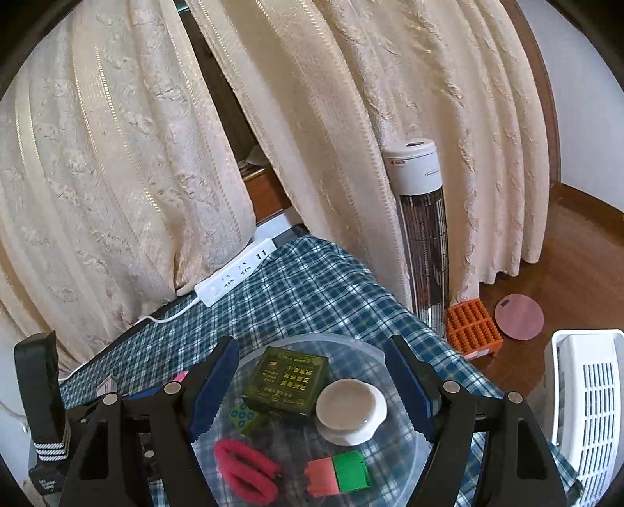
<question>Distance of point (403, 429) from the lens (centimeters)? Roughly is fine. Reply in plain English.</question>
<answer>Along the camera's viewing axis, point (403, 429) is 16 centimeters out.</answer>
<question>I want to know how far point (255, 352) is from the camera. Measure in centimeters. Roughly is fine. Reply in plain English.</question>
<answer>Point (255, 352) appears at a camera distance of 26 centimeters.</answer>
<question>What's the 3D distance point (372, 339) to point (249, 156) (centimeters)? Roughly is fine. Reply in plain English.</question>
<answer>The distance separating point (372, 339) and point (249, 156) is roughly 49 centimeters.</answer>
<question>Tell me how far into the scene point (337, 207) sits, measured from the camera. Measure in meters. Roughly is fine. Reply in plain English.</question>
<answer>The distance from the camera to point (337, 207) is 0.52 meters.</answer>
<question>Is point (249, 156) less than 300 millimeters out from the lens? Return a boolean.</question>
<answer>false</answer>
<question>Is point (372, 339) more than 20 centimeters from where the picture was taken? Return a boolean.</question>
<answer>true</answer>
